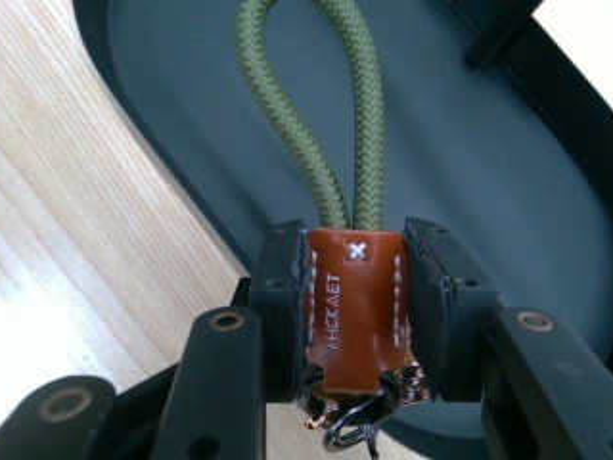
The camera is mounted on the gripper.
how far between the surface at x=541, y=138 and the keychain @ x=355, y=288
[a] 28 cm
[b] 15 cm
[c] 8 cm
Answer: b
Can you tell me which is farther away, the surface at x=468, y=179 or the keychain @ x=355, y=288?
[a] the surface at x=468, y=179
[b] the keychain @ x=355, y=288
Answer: a
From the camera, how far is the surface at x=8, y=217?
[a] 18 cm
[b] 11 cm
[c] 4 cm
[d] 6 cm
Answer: a
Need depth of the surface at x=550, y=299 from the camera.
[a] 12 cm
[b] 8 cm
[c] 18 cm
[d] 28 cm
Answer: c
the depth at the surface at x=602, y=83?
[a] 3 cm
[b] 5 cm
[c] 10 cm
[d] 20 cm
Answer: d
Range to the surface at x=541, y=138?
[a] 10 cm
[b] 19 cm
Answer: b
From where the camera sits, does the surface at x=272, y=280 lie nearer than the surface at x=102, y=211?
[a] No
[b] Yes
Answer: b
